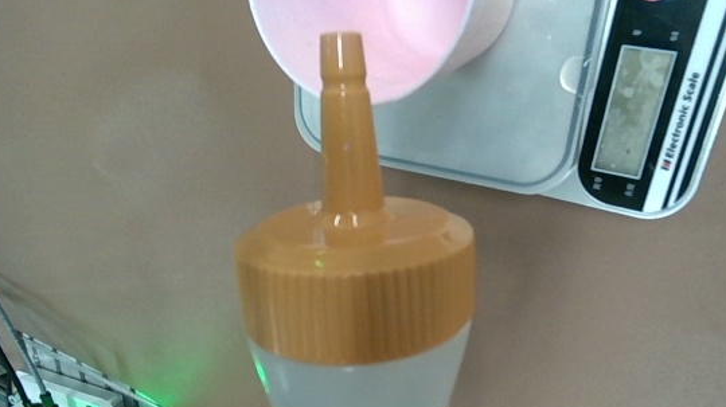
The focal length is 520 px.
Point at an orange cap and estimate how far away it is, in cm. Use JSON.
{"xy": [355, 277], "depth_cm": 8.2}
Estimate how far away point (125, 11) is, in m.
0.341
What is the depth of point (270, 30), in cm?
16.3
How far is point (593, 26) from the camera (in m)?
0.206
